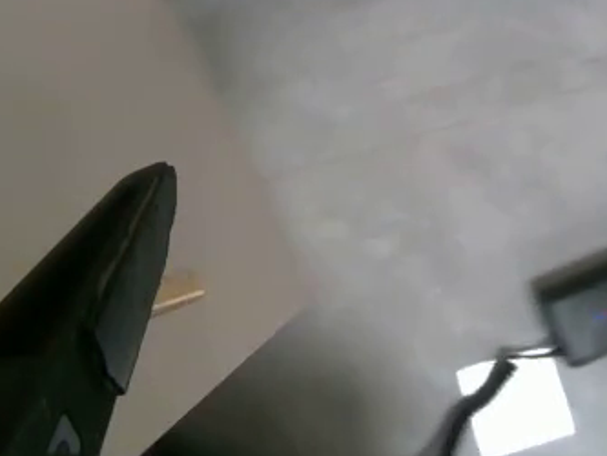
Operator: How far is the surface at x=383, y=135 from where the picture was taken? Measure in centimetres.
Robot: 79.2 centimetres
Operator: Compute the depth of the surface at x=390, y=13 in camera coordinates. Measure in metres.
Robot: 0.784 metres
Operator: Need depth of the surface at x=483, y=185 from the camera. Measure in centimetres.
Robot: 77.7 centimetres
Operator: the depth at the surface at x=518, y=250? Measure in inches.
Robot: 30.2 inches
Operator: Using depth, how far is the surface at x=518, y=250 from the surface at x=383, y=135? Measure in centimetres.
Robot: 23.4 centimetres
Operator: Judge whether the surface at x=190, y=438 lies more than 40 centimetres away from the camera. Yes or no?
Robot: yes
